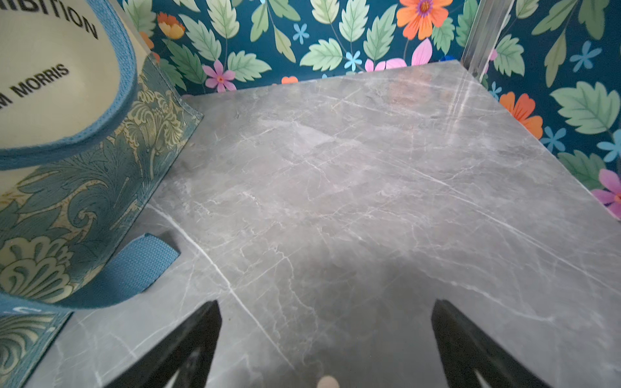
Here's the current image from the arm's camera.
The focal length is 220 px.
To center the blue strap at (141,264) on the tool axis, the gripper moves 6.1 inches left and 2.0 inches down.
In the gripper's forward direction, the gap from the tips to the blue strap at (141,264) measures 3.1 inches.
